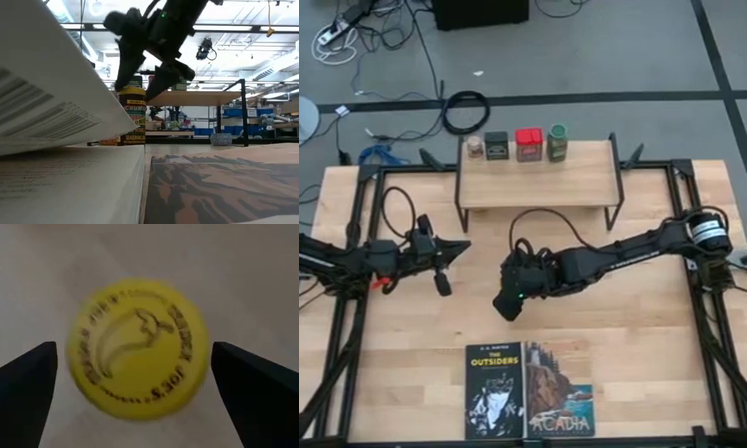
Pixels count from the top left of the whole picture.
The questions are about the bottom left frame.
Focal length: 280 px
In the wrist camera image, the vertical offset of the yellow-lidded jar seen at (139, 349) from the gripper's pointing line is 1.1 centimeters up.
